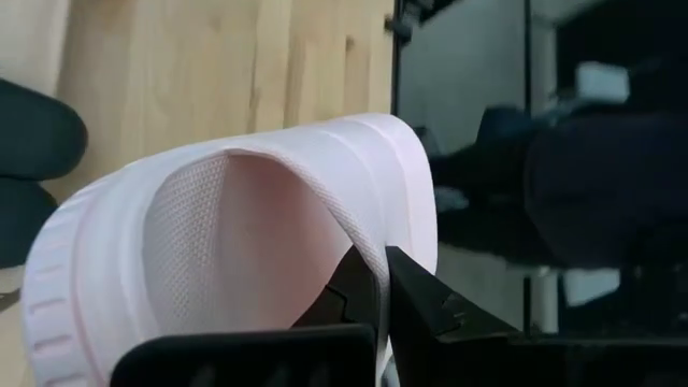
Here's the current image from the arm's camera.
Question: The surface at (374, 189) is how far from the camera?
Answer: approx. 11.1 centimeters

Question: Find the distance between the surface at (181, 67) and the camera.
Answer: approx. 42.5 centimeters

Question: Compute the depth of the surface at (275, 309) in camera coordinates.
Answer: approx. 13.6 centimeters

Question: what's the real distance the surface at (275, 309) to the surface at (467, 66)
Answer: approx. 245.0 centimeters

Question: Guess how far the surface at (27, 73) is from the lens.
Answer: approx. 31.1 centimeters

